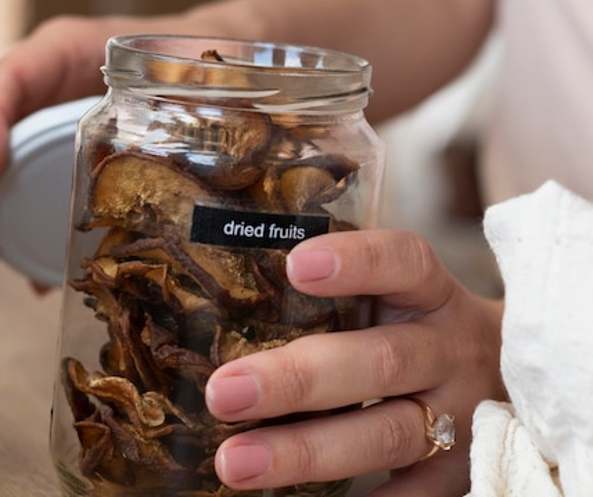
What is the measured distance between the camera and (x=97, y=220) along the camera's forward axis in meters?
0.50

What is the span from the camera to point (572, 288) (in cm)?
41

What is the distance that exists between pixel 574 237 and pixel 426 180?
2384mm

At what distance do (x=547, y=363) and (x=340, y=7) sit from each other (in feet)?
2.19

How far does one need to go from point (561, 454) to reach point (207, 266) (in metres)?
0.15

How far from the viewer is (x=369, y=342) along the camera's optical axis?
0.51 m

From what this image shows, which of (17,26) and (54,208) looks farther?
(17,26)

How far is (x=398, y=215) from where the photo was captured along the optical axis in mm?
1624

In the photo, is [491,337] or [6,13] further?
[6,13]

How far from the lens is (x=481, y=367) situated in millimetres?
557

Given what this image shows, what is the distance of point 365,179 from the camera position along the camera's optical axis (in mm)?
525

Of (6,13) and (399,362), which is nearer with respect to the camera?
(399,362)

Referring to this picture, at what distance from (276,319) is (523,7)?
694 millimetres

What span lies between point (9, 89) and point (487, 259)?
1.71 feet

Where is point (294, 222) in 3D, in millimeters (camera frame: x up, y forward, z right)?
(10, 476, -1)

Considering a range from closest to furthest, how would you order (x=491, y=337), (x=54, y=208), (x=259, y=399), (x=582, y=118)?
(x=259, y=399) → (x=491, y=337) → (x=54, y=208) → (x=582, y=118)

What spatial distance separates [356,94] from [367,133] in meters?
0.03

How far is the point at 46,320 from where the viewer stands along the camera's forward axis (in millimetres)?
859

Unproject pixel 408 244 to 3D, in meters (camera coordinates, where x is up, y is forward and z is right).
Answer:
(0.00, 0.51, 0.05)

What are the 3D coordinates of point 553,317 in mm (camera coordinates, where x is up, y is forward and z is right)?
(-24, 416, 89)

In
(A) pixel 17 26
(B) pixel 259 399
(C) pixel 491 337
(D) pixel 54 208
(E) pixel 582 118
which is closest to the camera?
(B) pixel 259 399

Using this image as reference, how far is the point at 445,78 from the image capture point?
3.90 ft

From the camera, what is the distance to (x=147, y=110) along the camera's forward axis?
1.64 ft
